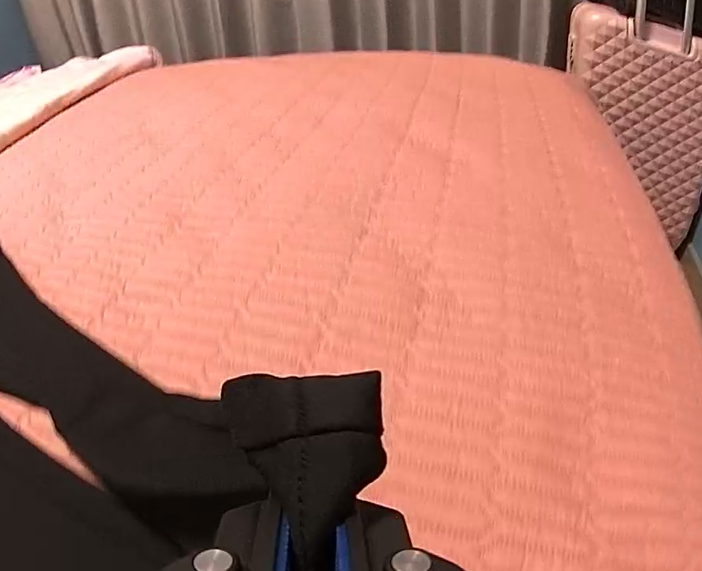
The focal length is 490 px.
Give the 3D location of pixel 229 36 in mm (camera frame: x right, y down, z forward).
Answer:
(-401, -882, 1532)

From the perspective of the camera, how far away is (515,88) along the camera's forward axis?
0.807 m

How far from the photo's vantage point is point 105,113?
887 mm

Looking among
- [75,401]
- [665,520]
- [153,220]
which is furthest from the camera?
[153,220]

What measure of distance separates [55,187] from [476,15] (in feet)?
4.129

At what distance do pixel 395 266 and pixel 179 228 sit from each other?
0.779 feet

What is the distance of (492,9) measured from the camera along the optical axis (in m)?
1.267

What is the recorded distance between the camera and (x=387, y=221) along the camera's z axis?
1.605 feet

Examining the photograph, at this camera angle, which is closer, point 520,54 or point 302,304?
point 302,304

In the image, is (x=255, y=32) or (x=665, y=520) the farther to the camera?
(x=255, y=32)

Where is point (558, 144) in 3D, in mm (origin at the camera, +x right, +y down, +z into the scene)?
(293, -204, 633)

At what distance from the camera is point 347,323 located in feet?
1.248

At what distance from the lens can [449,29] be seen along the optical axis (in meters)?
1.370

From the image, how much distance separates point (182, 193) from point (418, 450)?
0.426 meters

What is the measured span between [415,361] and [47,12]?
88.04 inches

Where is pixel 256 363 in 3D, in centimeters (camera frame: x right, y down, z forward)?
(-6.8, 5.6, 35.1)

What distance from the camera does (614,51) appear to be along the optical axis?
957 millimetres

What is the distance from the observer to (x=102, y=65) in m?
1.131

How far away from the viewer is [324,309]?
0.394 meters

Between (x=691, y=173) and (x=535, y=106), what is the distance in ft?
2.223

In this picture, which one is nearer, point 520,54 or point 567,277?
point 567,277

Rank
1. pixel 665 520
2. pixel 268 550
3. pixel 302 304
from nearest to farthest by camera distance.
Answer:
pixel 268 550, pixel 665 520, pixel 302 304

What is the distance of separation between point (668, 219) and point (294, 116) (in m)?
1.050
